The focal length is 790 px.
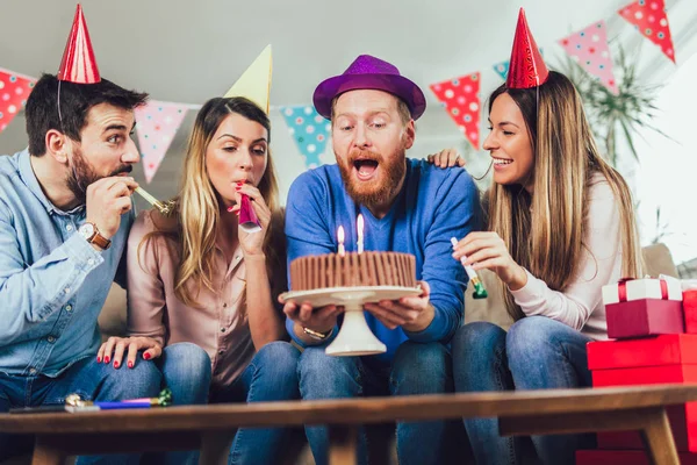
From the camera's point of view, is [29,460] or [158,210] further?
[158,210]

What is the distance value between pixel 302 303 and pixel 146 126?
5.09 ft

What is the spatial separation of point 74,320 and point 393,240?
2.63 ft

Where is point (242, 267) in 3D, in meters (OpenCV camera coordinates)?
(-0.29, 0.10, 2.12)

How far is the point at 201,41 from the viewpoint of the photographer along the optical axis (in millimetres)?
4328

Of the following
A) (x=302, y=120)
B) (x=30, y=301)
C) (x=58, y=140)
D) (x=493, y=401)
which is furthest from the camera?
(x=302, y=120)

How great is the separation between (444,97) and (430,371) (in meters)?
1.33

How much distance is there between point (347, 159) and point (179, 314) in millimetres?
599

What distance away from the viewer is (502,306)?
2412 mm

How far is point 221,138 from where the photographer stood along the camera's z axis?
217cm

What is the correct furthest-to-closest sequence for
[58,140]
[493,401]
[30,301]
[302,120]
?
[302,120] > [58,140] > [30,301] > [493,401]

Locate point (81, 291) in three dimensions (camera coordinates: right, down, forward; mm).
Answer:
(-635, 140, 1872)

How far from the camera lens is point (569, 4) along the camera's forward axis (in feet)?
13.9

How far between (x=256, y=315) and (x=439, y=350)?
53cm

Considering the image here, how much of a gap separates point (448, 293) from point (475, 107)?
3.88 ft

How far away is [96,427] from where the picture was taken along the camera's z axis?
992 mm

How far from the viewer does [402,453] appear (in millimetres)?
1621

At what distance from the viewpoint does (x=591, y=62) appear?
275 centimetres

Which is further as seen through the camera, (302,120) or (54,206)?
(302,120)

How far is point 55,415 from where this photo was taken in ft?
3.30

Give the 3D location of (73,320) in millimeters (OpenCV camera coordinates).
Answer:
(-658, 210, 1884)

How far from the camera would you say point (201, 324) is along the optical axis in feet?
6.79
